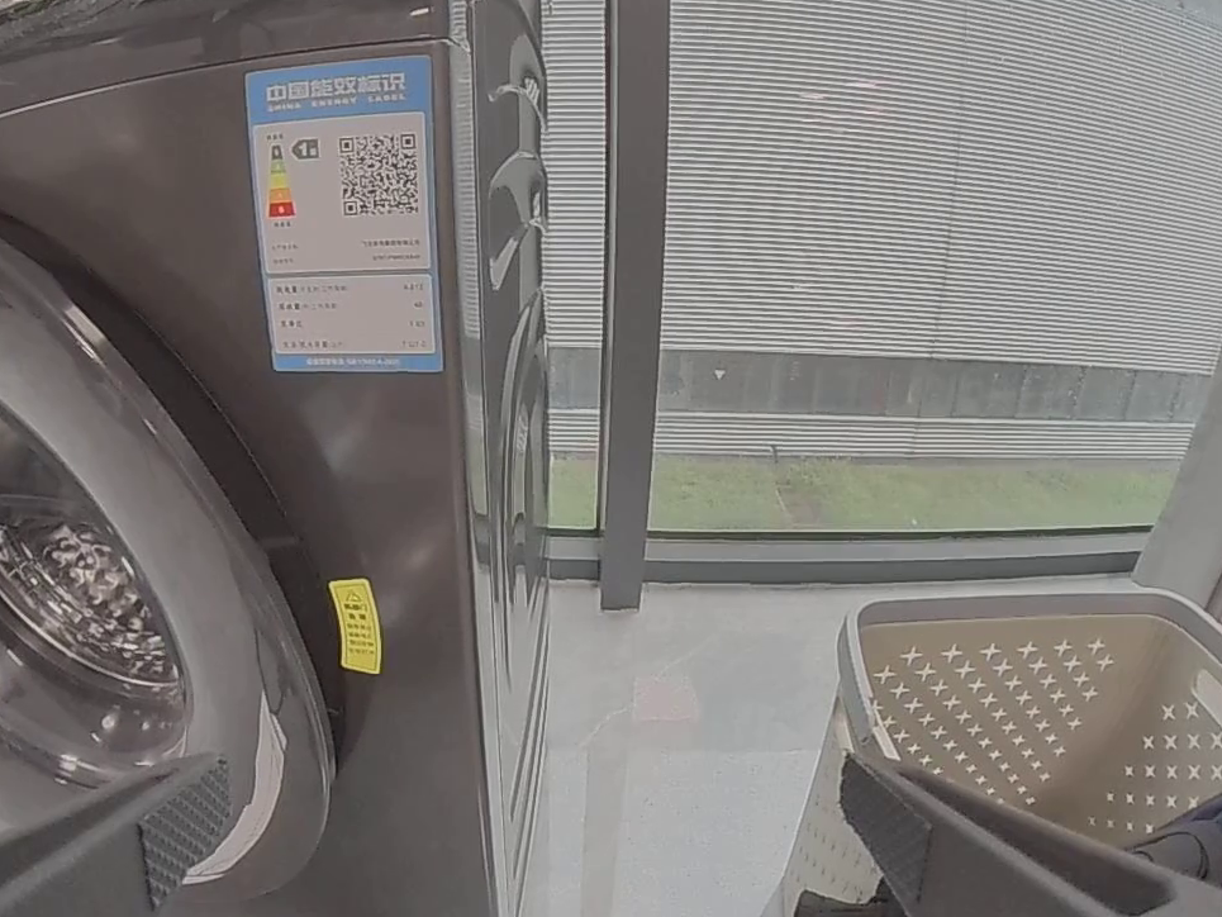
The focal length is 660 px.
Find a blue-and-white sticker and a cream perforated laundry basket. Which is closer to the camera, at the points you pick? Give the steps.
Blue-and-white sticker: pixel (337, 137), depth: about 20.4 cm
Cream perforated laundry basket: pixel (1089, 711), depth: about 48.9 cm
Compare the depths: 20.4 < 48.9
Closer to the camera: blue-and-white sticker
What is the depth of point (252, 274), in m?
0.226
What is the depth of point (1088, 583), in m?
0.987
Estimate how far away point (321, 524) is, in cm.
26.5
